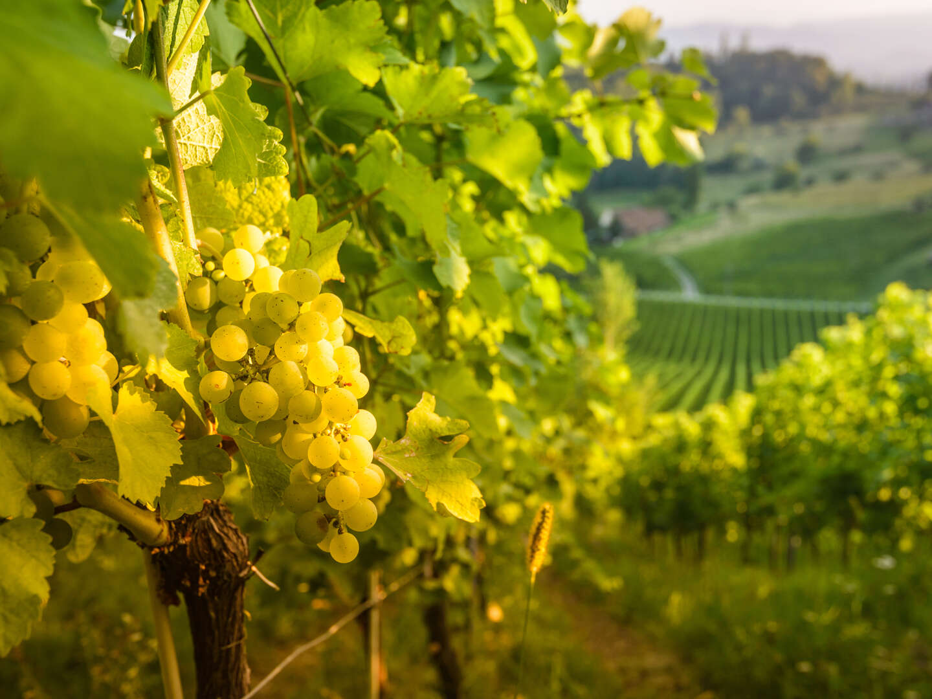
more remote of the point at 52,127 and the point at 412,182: The point at 412,182
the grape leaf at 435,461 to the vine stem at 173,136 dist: 0.20 m
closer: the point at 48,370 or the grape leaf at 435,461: The point at 48,370
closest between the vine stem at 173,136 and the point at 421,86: The vine stem at 173,136
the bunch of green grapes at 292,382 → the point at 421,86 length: 0.29 m
